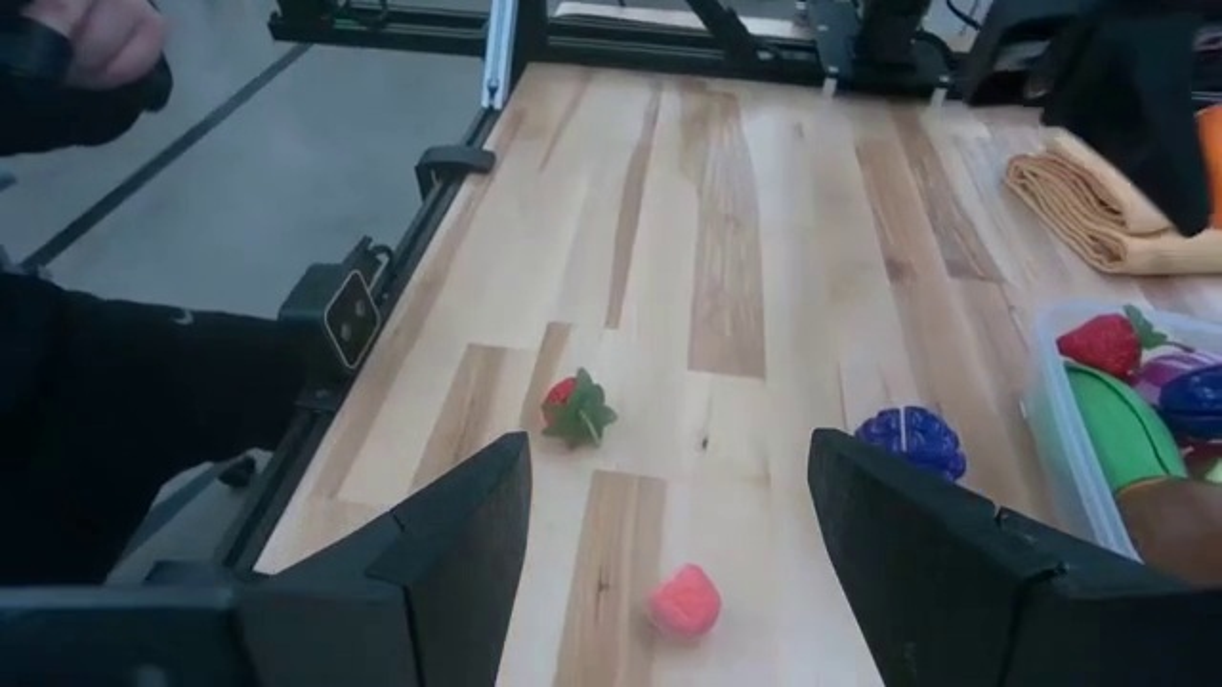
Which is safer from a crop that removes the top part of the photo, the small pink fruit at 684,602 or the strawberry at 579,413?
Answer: the small pink fruit
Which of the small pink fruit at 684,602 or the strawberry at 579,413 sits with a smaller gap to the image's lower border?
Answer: the small pink fruit
